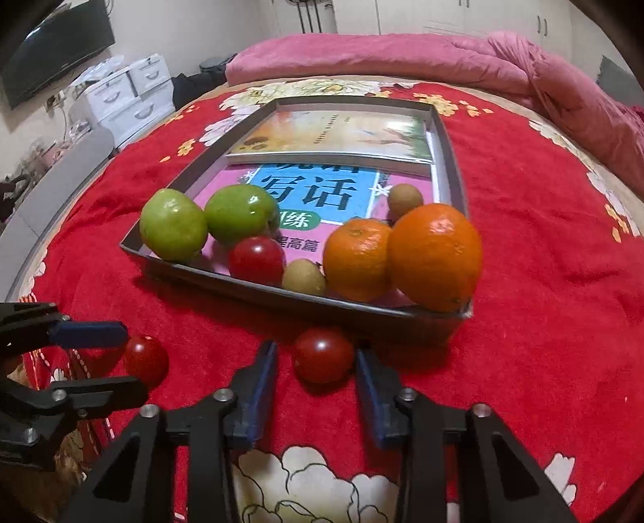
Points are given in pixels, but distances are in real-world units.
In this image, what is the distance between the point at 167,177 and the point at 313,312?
0.872ft

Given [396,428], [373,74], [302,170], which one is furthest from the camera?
[373,74]

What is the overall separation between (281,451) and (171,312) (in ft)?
0.360

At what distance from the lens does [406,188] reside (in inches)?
6.12

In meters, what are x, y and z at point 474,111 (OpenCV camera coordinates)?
(0.225, -0.228, 0.276)

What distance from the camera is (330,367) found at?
10.3 centimetres

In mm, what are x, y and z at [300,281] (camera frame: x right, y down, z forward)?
(-10, 9, 120)

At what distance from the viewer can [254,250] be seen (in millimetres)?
127

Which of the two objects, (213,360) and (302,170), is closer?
(213,360)

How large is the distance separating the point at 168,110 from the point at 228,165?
1448 millimetres

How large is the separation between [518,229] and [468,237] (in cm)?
11.9

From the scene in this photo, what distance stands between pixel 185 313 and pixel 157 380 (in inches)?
1.86

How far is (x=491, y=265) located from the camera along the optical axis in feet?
0.441

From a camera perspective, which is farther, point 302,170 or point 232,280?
point 302,170

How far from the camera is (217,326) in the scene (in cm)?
13.4

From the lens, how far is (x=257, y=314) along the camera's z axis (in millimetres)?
135

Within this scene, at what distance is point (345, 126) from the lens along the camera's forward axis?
261mm

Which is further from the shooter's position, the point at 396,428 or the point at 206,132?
the point at 206,132

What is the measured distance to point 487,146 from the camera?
0.733 ft

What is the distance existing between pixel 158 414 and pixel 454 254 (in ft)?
0.372

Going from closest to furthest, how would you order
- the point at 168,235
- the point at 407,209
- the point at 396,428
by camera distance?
the point at 396,428
the point at 168,235
the point at 407,209

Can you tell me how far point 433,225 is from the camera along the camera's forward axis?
8.6 centimetres

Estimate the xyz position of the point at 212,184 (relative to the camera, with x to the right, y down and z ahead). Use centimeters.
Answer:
(-10.9, -8.0, 22.9)
